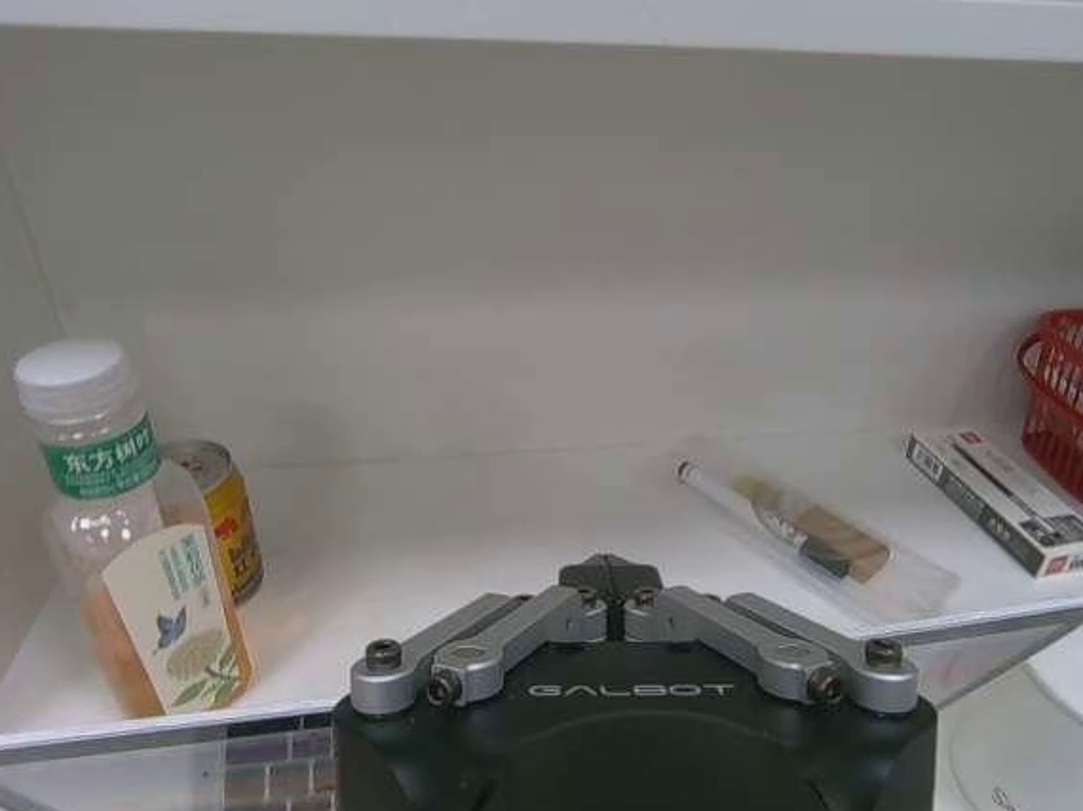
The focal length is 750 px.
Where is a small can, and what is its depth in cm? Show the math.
Pixel: (209, 462)
Edge pixels: (191, 440), (259, 582)
Size in the image = √((259 − 191)² + (582 − 440)²) = 157 px
Actual size ≈ 9.7 cm
Distance from the camera = focal length × actual size ÷ size in the image = 750 × 9.7 ÷ 157 = 46.3 cm
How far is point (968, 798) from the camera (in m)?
0.37
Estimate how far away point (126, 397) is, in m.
0.30
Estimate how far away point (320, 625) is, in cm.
44.7
